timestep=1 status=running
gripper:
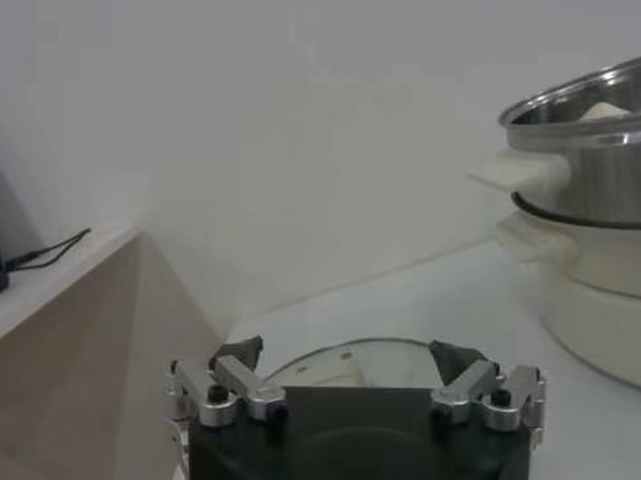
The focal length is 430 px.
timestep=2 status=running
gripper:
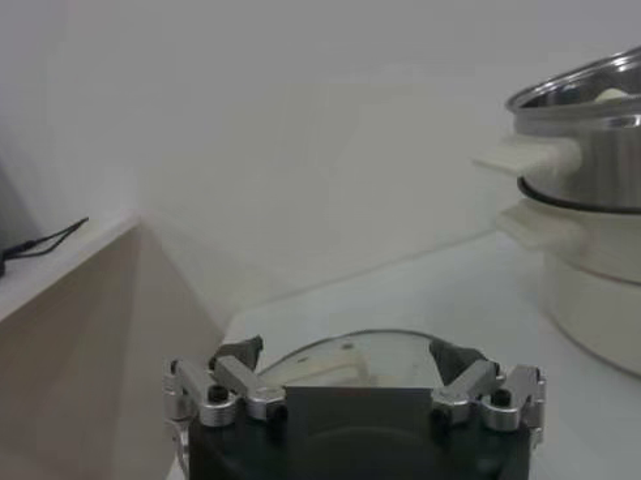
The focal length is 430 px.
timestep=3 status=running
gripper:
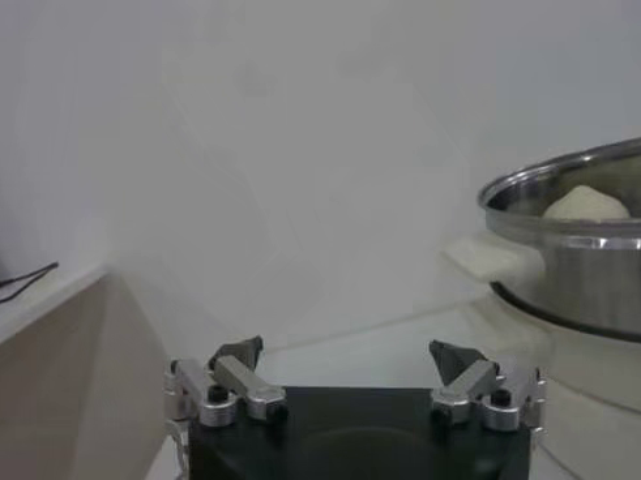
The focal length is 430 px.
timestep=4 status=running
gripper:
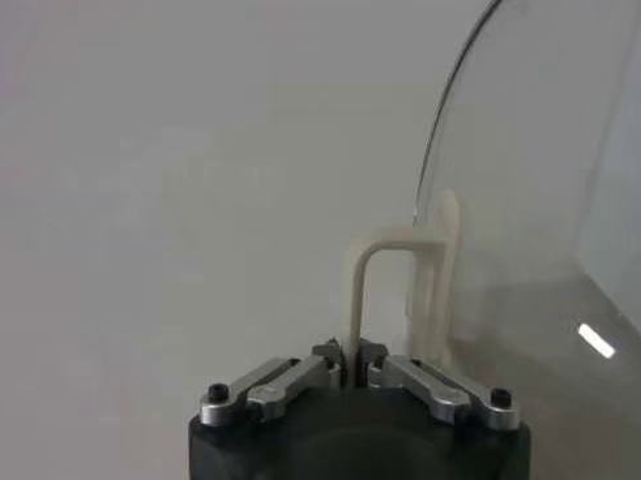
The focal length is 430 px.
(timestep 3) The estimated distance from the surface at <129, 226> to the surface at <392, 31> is 0.458 metres.
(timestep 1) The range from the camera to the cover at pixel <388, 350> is 0.499 metres.
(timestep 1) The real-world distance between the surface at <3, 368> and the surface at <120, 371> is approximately 0.203 metres.
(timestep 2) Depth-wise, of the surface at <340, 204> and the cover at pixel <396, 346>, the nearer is the cover at pixel <396, 346>.
